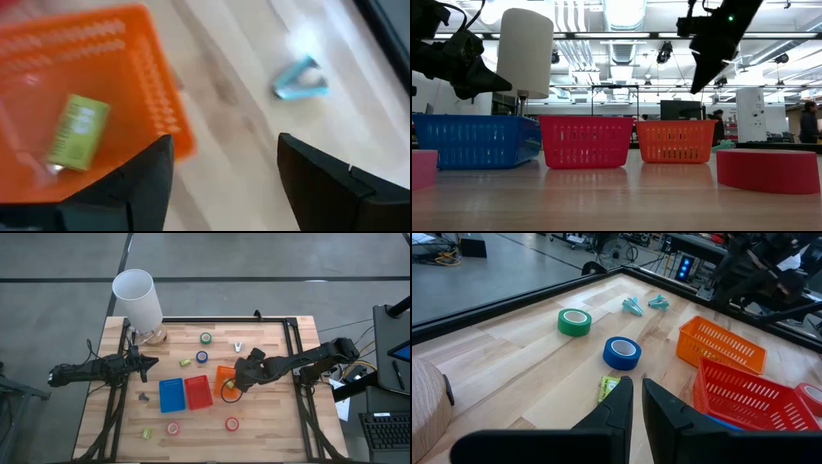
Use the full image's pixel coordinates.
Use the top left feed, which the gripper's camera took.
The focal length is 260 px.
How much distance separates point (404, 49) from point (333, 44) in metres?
0.105

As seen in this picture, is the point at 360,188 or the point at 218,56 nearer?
the point at 360,188

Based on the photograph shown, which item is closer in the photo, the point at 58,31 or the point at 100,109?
the point at 58,31

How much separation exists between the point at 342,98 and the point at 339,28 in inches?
3.70

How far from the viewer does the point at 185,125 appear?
0.179m

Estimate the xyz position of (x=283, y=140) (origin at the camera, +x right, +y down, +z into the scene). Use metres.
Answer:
(0.029, 0.009, 0.097)

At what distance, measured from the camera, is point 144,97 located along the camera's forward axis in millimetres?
227

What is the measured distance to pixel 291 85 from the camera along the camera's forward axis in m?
0.272

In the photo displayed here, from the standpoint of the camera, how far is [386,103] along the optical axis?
329 mm

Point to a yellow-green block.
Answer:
(76, 134)

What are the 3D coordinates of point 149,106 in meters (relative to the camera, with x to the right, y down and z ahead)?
(-0.048, -0.008, 0.225)

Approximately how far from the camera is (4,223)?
35 mm

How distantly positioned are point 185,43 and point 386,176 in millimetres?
280

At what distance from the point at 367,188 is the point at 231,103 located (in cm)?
19.9

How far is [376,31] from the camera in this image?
1.136 ft

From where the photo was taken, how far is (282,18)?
0.976 feet

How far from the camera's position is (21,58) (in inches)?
7.32

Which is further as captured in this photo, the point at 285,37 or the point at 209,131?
the point at 285,37
